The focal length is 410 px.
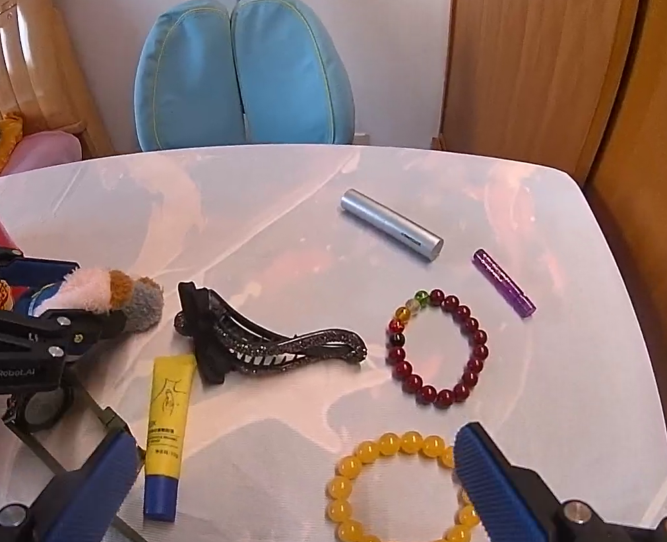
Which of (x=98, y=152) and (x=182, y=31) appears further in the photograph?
(x=98, y=152)

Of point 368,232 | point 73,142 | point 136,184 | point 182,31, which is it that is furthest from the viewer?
point 73,142

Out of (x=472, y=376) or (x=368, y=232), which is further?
(x=368, y=232)

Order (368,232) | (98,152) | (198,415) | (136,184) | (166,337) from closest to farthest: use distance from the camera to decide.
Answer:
1. (198,415)
2. (166,337)
3. (368,232)
4. (136,184)
5. (98,152)

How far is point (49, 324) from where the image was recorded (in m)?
0.155

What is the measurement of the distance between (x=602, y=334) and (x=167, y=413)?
0.284m

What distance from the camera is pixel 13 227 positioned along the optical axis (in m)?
0.338

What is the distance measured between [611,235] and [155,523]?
44.5 cm

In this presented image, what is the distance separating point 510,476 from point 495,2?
742mm

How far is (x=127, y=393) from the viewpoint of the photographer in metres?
0.214

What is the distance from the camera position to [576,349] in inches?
9.00

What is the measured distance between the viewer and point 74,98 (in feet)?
3.163

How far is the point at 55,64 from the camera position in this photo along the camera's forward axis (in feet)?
2.821

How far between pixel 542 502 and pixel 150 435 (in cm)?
18.7

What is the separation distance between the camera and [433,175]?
1.149 feet

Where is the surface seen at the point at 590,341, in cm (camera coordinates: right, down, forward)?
(17.6, 4.2, 23.2)

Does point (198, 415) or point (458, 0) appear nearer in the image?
point (198, 415)

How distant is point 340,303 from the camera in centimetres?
25.7

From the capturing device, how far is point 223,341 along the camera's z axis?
21.8 cm

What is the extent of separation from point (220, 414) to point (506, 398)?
163mm

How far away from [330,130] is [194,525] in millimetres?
692

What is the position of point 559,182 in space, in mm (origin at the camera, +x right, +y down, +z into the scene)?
(225, -93, 350)

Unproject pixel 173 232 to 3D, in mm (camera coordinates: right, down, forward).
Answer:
(-129, -34, 310)
